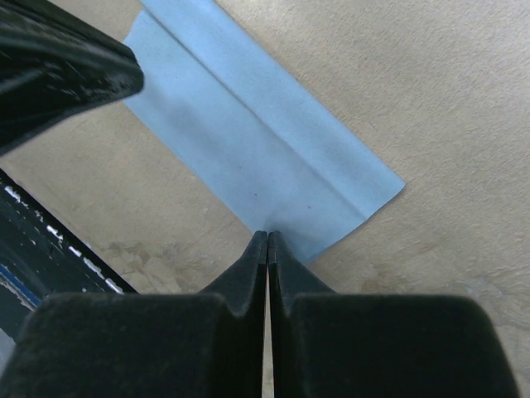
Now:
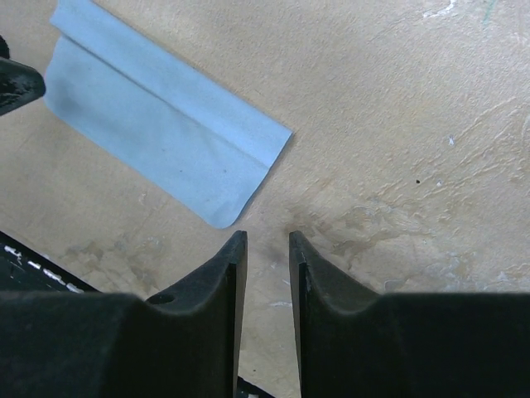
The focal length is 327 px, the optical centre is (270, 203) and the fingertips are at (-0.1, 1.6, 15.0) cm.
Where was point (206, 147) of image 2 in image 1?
[292, 175]
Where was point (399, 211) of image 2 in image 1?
[511, 300]
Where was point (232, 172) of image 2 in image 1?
[317, 211]
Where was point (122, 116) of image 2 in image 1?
[199, 118]
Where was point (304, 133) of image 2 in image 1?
[417, 185]
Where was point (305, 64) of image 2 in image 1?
[443, 104]
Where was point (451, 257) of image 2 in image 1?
out of view
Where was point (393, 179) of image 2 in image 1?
[516, 263]
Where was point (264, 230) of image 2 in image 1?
[339, 280]
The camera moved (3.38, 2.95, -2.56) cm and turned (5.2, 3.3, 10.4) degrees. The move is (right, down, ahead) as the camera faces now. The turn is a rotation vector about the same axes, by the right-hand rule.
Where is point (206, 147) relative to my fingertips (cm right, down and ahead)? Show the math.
Match in image 1: (292, 175)
Lens distortion: small
Corrected for the turn = (292, 175) rotated by (-5.2, -3.3, -10.4) degrees = (270, 203)
Disparity in x = 270 - 206 = 64 px
Pixels from centre = 270 - 270 = 0 px
Depth = (focal length * move right - pixels from centre * move ahead) / disparity = (327 * 3.38 - 0 * (-2.56)) / 64 = (1105.26 - 0) / 64 = 1105.26 / 64 = 17.3 cm
Right of the camera = (x - centre x) * depth / focal length = (206 - 270) * 17.3 / 327 = -3.4 cm
Down from the camera = (y - centre y) * depth / focal length = (147 - 203) * 17.3 / 327 = -3.0 cm
Offset = (right, down, depth) - fingertips = (-3.4, -3.0, 17.3) - (-0.1, 1.6, 15.0) = (-3.3, -4.6, 2.3) cm
Between the fingers? no
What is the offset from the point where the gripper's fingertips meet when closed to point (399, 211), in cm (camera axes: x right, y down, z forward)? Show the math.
Match in image 1: (511, 300)
Lens distortion: small
Corrected for the turn = (511, 300) rotated by (-5.2, -3.3, -10.4) degrees = (504, 285)
Disparity in x = 504 - 399 = 105 px
Pixels from centre = 504 - 270 = 234 px
Depth = (focal length * move right - pixels from centre * move ahead) / disparity = (327 * 3.38 - 234 * (-2.56)) / 105 = (1105.26 - (-599.04)) / 105 = 1704.3 / 105 = 16.2 cm
Right of the camera = (x - centre x) * depth / focal length = (399 - 270) * 16.2 / 327 = 6.4 cm
Down from the camera = (y - centre y) * depth / focal length = (211 - 203) * 16.2 / 327 = 0.4 cm
Offset = (right, down, depth) - fingertips = (6.4, 0.4, 16.2) - (-0.1, 1.6, 15.0) = (6.5, -1.2, 1.2) cm
Between the fingers? no
